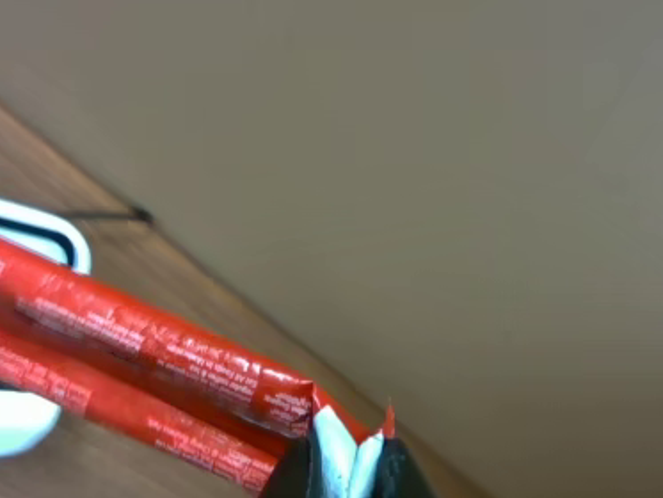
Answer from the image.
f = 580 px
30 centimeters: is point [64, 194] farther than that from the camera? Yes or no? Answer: Yes
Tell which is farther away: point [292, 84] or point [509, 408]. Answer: point [509, 408]
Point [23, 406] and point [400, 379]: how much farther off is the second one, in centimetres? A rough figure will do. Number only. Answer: 25
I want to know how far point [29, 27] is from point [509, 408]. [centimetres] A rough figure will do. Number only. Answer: 49
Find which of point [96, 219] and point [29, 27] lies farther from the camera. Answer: point [96, 219]
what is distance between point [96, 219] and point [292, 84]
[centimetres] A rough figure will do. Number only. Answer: 19
